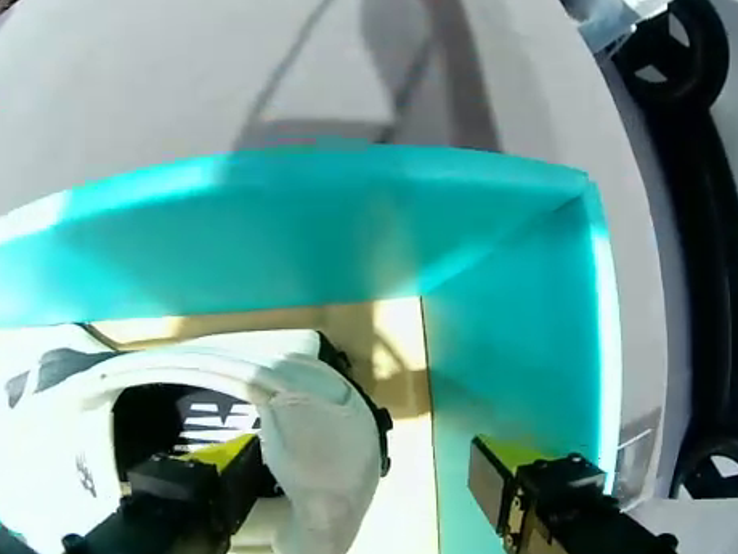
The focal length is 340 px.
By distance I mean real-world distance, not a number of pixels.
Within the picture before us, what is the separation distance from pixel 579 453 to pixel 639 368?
0.863 feet

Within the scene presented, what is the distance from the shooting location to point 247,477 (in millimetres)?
81

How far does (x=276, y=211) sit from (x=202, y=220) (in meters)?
0.017

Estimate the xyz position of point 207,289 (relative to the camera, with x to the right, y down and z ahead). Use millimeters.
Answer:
(-66, 4, 128)

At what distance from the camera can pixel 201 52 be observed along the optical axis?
0.207 meters

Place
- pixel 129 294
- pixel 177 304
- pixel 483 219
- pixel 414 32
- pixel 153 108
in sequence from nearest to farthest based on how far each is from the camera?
pixel 483 219 < pixel 129 294 < pixel 177 304 < pixel 153 108 < pixel 414 32

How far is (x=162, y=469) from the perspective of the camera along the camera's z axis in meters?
0.058

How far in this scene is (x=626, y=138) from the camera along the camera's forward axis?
0.924ft

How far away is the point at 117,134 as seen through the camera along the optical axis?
18.7 cm

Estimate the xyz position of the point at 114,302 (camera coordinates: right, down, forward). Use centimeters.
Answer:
(-11.7, 0.8, 12.4)

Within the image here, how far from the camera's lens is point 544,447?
0.291ft

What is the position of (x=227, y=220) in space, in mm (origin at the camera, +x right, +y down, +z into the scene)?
(-32, -13, 71)

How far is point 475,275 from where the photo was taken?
13.6 centimetres

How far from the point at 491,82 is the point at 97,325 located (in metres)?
0.348

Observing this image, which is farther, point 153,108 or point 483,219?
point 153,108

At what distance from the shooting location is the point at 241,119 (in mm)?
204

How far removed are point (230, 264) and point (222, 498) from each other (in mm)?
68

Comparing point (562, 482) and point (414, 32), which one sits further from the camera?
point (414, 32)

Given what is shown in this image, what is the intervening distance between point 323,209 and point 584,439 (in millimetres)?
90

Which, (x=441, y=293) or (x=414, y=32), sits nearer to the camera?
(x=441, y=293)

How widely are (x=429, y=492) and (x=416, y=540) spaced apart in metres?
0.040

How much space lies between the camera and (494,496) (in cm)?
7.3

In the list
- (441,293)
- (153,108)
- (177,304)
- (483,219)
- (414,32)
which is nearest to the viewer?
(483,219)
